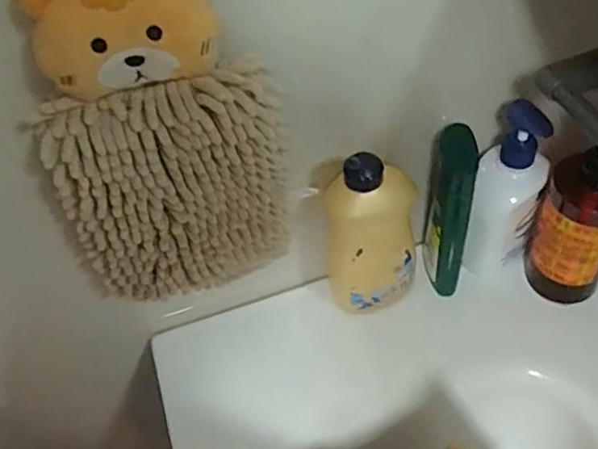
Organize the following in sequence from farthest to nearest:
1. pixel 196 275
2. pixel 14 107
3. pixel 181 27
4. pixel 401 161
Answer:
pixel 401 161 > pixel 196 275 > pixel 14 107 > pixel 181 27

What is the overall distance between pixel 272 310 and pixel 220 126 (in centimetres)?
28.4

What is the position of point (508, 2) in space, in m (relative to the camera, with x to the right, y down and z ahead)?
(0.171, -0.181, 0.501)

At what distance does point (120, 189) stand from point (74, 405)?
0.30 meters

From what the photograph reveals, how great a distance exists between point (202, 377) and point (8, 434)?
0.19m

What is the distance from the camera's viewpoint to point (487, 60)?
1.747 feet

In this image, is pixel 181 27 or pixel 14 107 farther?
pixel 14 107

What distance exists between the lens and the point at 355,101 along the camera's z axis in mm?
525

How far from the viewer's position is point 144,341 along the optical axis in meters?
0.63

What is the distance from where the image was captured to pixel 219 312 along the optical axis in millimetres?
658

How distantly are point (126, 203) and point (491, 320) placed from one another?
15.11 inches

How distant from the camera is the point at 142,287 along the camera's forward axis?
19.93 inches

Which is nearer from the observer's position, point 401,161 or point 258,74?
point 258,74

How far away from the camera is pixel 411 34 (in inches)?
19.30

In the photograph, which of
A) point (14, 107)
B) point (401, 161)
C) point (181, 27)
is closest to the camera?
point (181, 27)

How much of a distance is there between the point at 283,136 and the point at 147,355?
302 mm

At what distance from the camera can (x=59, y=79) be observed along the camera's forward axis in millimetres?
368

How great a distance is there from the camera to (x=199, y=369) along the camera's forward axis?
0.62 metres

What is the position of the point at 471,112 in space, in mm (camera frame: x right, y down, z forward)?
(159, -103, 565)

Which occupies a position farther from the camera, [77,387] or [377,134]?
[77,387]

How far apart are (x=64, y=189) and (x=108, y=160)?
40 mm

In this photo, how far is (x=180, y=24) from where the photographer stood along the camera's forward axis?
14.14 inches

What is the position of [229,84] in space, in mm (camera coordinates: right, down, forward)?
(-45, -91, 404)
